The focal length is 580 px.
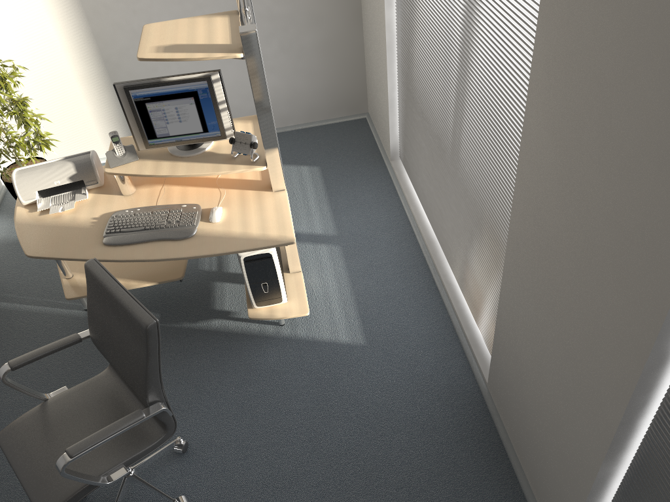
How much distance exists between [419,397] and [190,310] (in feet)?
4.76

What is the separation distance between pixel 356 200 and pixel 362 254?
0.55m

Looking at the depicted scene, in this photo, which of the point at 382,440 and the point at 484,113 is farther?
the point at 382,440

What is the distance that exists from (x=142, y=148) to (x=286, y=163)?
63.2 inches

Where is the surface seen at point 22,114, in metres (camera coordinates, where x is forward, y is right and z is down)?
(3.96, -2.13, -0.93)

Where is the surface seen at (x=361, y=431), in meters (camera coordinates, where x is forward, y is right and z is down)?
(2.75, 0.13, 0.85)

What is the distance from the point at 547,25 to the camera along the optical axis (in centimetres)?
158

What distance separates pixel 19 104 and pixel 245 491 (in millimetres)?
2974

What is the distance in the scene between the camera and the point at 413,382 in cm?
292

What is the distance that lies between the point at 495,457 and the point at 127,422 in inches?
62.1

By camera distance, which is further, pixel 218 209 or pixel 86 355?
pixel 86 355

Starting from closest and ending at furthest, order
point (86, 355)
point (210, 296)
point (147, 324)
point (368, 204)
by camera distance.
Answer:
point (147, 324)
point (86, 355)
point (210, 296)
point (368, 204)

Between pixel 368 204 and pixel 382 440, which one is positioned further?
pixel 368 204

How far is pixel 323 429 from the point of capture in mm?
2773

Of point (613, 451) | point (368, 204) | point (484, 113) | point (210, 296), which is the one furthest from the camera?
point (368, 204)

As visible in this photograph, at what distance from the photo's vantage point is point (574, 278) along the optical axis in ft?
5.57

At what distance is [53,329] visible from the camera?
11.3 ft

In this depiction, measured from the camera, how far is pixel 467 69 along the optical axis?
8.07ft

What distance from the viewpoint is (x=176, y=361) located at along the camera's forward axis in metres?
3.16

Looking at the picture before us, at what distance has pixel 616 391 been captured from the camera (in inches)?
61.9

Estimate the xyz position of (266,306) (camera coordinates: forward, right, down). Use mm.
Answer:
(3194, -376, 304)

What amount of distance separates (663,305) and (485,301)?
153 centimetres

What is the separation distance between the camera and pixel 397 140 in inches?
165
